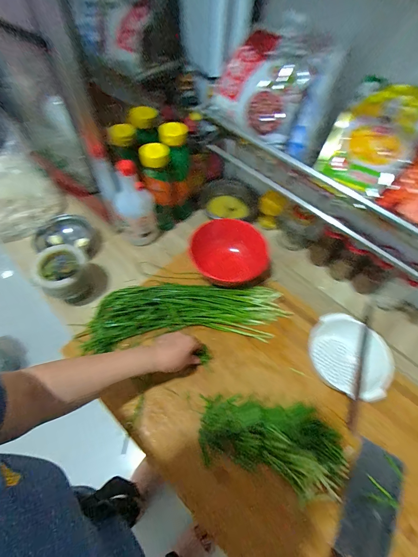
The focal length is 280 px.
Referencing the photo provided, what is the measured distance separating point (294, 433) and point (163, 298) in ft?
1.165

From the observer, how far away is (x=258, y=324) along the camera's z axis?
60.4cm

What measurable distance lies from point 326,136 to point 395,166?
13.4 cm

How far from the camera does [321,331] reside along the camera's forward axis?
1.796 ft

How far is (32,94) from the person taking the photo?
88.4 centimetres

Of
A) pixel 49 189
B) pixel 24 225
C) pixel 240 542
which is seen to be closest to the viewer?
pixel 240 542

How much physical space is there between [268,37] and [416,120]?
0.296 m

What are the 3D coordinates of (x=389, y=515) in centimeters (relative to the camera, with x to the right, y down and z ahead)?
(28.9, 37.8, 44.3)

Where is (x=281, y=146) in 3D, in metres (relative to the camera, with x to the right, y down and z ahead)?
(0.139, -0.255, 0.535)

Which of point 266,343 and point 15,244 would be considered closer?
point 266,343

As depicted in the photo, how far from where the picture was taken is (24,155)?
2.456 ft

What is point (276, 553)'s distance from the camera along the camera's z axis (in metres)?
0.421

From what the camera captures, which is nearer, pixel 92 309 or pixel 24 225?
pixel 92 309

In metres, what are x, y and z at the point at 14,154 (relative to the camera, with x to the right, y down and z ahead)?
(-0.526, -0.335, 0.750)

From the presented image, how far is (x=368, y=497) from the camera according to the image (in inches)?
18.10

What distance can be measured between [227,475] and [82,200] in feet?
2.587

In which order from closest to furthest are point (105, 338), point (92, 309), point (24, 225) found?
point (105, 338)
point (92, 309)
point (24, 225)

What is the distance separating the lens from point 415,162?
0.443m

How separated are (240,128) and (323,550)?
2.342 feet

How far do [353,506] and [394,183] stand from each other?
0.536 m

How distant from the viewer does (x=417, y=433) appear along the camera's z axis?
0.509 metres

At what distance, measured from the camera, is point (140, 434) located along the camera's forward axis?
49.2cm

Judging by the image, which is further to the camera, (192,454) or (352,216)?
(352,216)
